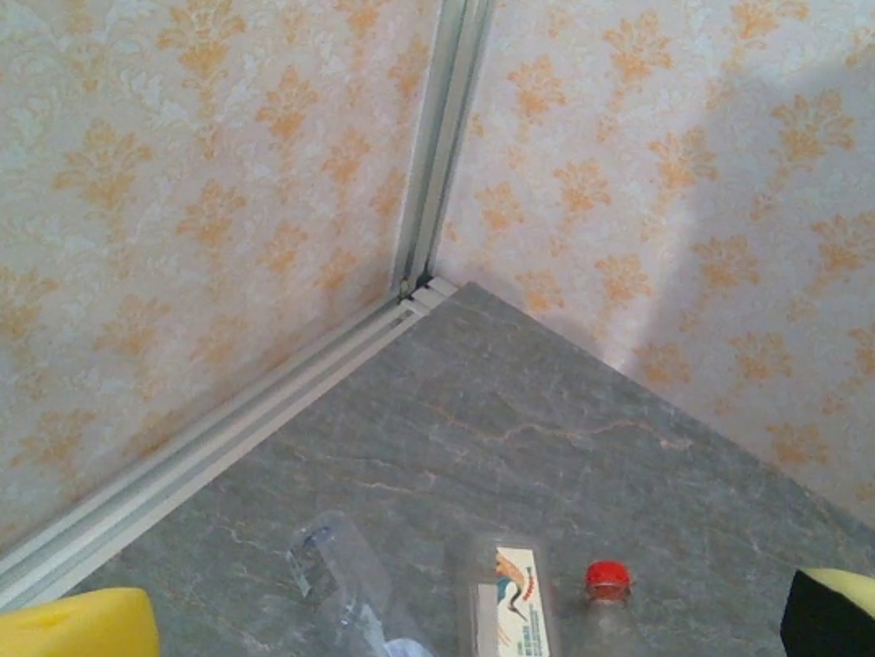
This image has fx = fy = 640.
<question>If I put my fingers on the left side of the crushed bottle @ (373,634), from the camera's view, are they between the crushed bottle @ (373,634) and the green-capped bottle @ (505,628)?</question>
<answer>no</answer>
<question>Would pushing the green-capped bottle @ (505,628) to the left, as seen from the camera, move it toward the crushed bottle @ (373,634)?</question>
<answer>yes</answer>
